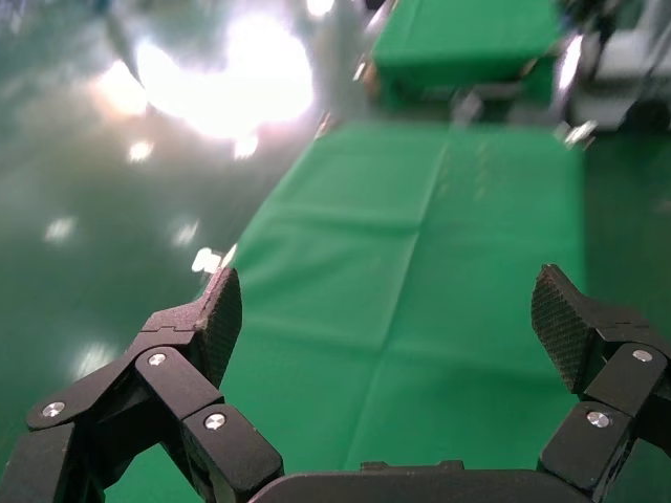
what is distance of the spot at pixel (330,191) to the camera That's 923 mm.
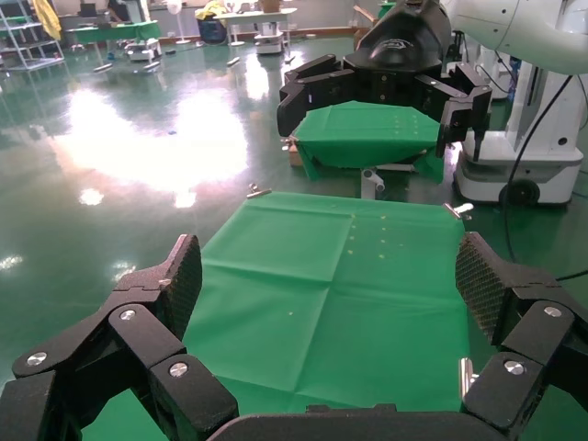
what is distance of the spot at pixel (130,208) to the camera That's 2655 mm.
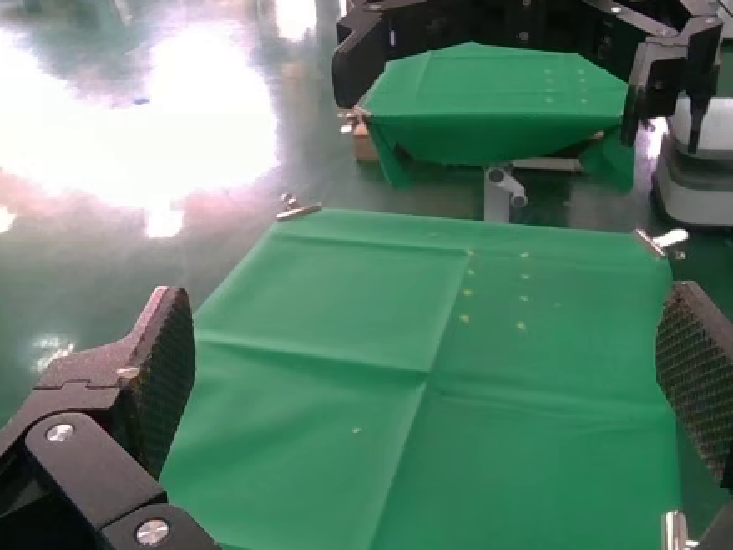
what is distance of the spot at pixel (124,124) to the camera That's 3497 mm.
